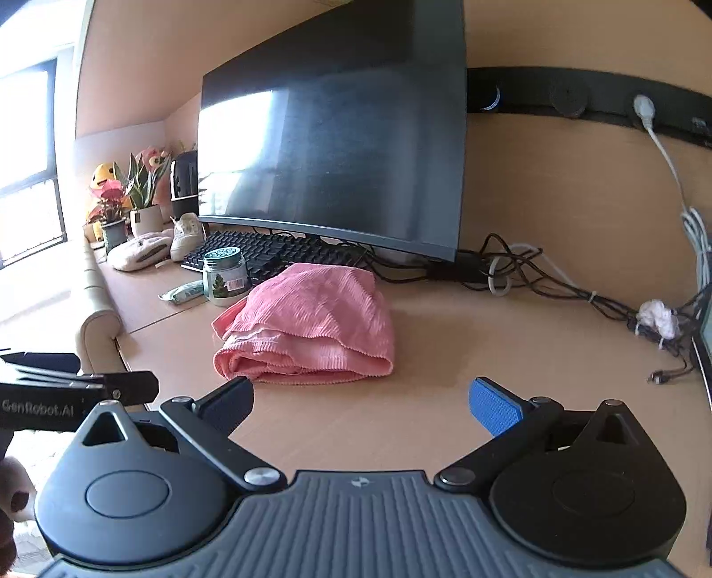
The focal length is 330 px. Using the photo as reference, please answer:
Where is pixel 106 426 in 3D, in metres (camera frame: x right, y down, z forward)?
(-0.070, 0.035, 0.067)

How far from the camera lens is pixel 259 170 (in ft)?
1.952

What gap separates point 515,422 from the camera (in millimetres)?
91

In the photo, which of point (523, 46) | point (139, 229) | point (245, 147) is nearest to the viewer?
point (523, 46)

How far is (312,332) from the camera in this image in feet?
1.117

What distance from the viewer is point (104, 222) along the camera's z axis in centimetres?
88.0

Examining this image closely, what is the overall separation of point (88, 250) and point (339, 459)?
1254 mm

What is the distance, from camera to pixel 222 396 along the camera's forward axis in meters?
0.102

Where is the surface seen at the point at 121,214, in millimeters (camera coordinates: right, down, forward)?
(-834, -292, 904)

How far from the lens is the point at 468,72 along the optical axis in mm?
441

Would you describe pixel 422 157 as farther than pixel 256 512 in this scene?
Yes

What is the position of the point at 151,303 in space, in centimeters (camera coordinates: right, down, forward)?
(-39.3, 0.9, 53.3)

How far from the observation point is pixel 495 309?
1.525 feet

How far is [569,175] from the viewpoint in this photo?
420 mm

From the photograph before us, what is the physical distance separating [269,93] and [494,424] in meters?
0.639

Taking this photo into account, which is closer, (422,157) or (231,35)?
(422,157)

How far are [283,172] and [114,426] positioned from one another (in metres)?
0.557

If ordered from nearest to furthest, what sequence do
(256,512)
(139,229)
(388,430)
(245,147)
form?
1. (256,512)
2. (388,430)
3. (245,147)
4. (139,229)

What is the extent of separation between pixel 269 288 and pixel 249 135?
0.378 meters

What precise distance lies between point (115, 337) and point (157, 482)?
1.698 feet

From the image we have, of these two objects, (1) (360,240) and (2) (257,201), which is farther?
(2) (257,201)

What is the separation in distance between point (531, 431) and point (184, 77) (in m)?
1.265

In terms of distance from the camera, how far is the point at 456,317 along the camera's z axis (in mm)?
449
